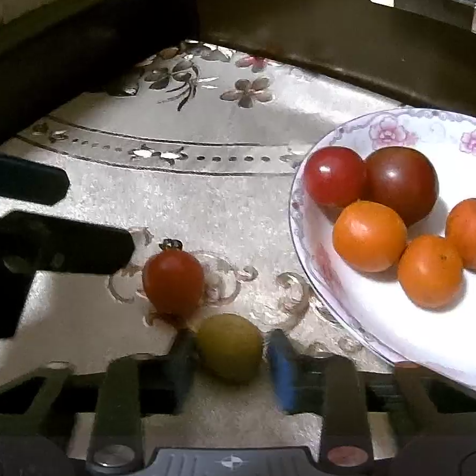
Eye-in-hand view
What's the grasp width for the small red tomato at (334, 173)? 0.028 m.
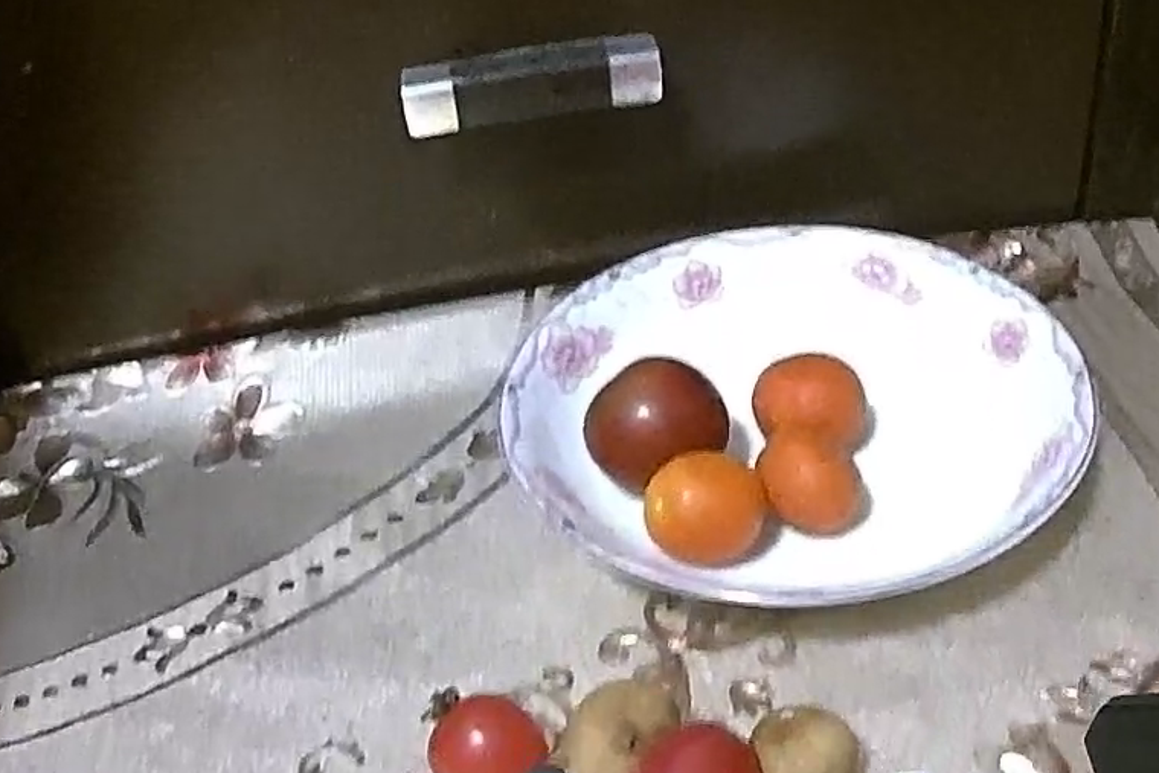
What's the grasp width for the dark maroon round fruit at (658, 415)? 0.041 m.
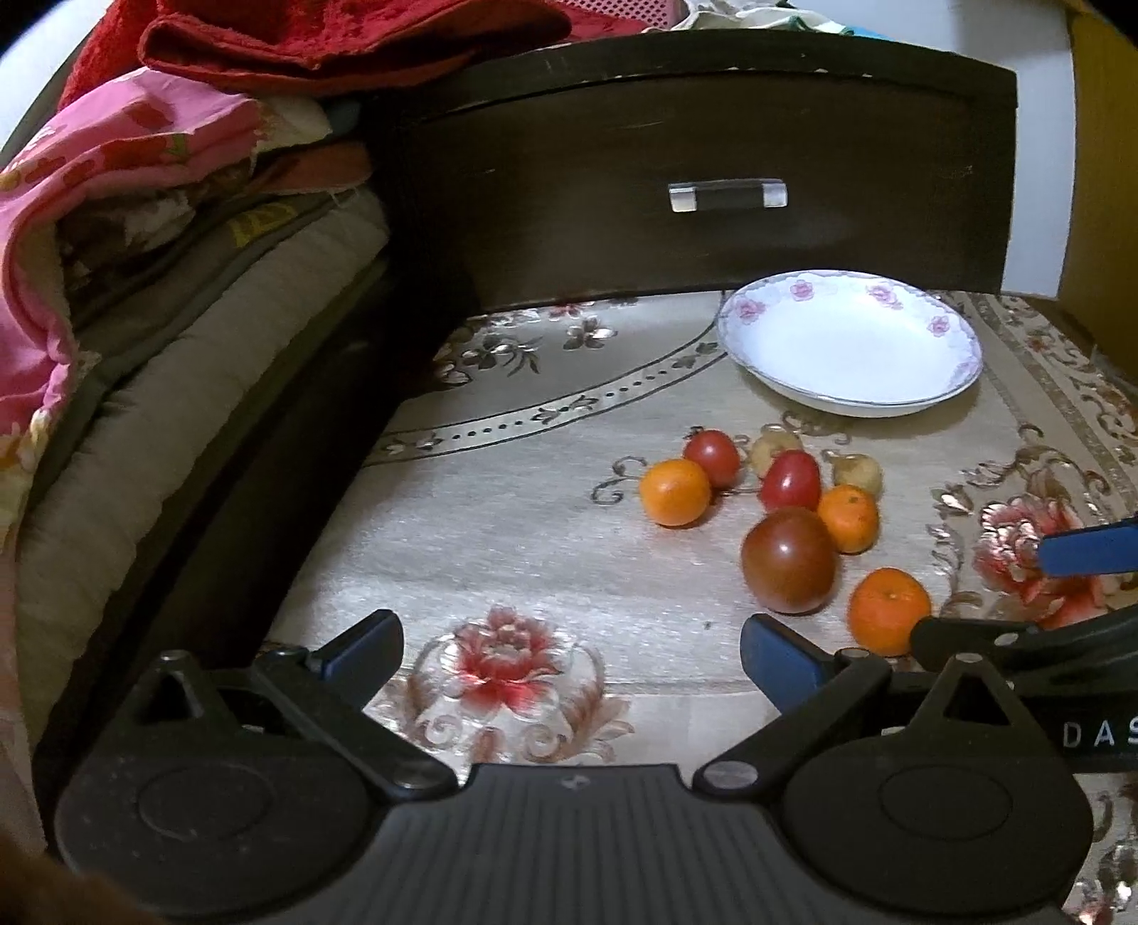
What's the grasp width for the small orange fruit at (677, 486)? 0.034 m.
